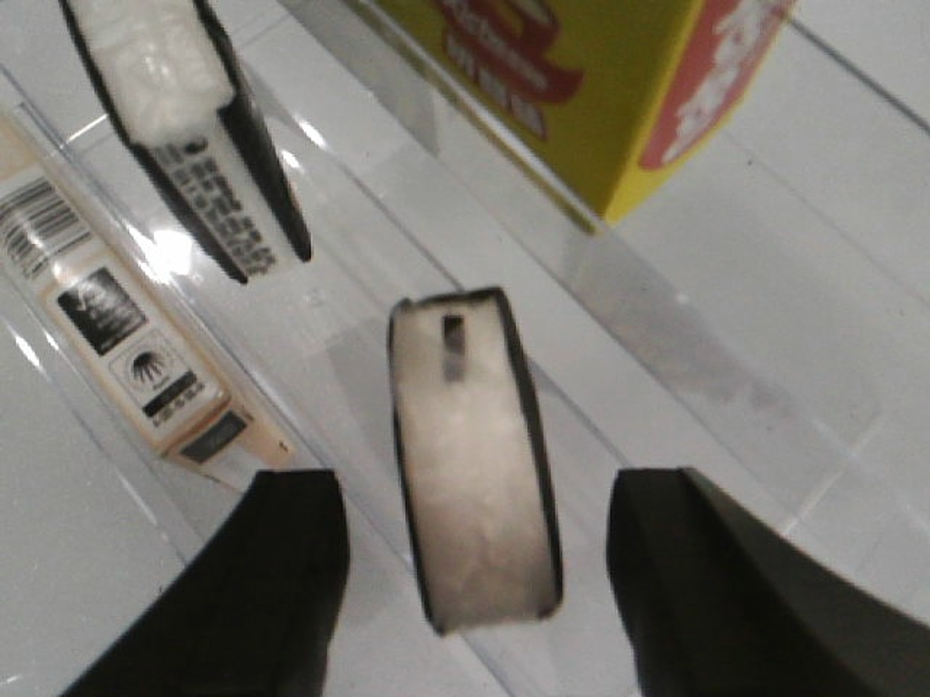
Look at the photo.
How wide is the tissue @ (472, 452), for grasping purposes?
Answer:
0.025 metres.
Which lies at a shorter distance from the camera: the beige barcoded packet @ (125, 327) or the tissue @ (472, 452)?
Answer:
The tissue.
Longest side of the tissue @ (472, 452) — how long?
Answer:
0.055 metres.
